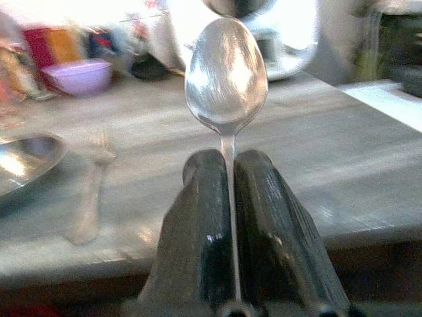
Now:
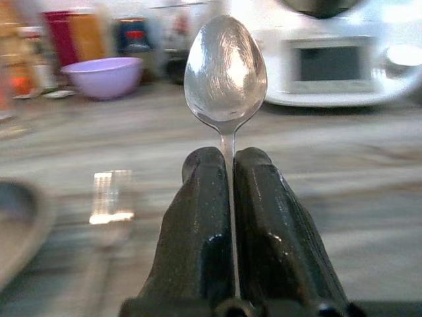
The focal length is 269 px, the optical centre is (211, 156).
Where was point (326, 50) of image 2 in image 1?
hidden
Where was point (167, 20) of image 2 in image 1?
[129, 30]
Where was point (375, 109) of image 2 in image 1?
[285, 82]
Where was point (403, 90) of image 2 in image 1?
[299, 67]
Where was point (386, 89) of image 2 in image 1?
[288, 67]
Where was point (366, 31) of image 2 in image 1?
[271, 28]
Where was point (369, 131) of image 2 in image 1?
[275, 95]
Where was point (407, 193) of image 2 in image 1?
[281, 122]
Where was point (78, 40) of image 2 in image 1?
[55, 51]
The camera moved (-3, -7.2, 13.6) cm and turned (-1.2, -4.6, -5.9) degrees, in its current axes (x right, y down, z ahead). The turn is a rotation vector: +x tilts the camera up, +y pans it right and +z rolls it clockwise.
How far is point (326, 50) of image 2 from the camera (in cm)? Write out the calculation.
In image 1: hidden, so can't triangulate
Depth by eye ≈ 37.1 cm
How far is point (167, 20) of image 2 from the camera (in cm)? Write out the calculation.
In image 1: (129, 30)
Lens distortion: small
With the camera's turn undone = (129, 30) rotated by (1.2, 4.6, 5.9) degrees = (165, 19)
Shift in x = 165 - 167 = -2 px, too small to triangulate
Depth by eye ≈ 58.1 cm
